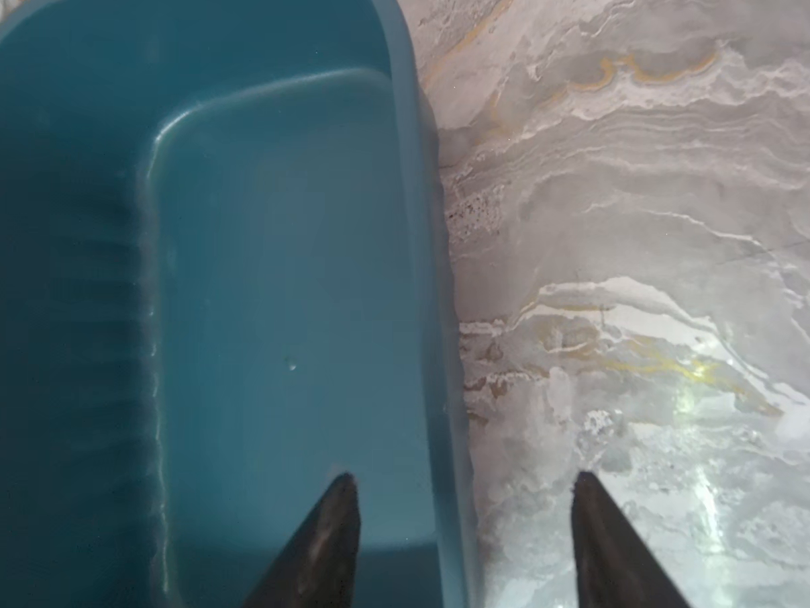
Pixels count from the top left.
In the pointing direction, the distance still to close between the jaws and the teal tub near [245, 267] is 10.4cm.
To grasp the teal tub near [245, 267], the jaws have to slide left.
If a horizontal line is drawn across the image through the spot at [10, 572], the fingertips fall above it.
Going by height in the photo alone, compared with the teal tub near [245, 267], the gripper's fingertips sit lower.
